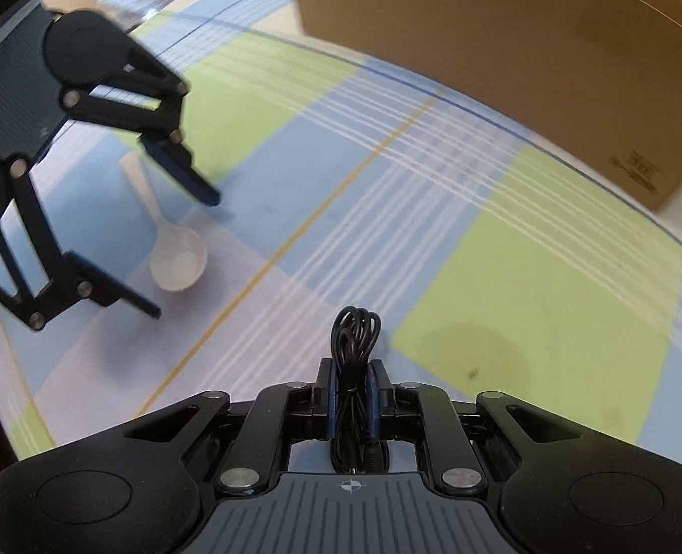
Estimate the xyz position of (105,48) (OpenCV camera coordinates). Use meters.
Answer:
(-0.097, -0.094, 0.112)

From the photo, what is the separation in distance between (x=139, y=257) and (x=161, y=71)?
9.3 cm

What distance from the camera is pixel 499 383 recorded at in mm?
141

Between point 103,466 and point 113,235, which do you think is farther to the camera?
point 113,235

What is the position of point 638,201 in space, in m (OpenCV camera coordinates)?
(0.178, -0.046, 0.173)

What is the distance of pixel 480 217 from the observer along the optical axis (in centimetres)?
17.4

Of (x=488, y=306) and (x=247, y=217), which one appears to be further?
(x=247, y=217)

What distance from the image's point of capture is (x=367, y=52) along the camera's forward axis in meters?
0.230

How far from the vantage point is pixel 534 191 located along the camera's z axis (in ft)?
0.587

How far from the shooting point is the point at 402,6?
0.589 ft

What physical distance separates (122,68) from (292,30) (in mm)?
180

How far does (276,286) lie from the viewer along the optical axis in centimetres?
16.5

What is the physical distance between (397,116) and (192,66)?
0.170 m

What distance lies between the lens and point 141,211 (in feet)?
0.618

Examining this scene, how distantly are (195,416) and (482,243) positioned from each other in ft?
0.470

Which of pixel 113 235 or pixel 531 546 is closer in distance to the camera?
pixel 531 546

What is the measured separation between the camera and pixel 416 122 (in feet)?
0.664

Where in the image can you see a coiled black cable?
(352,353)

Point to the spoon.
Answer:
[174,246]
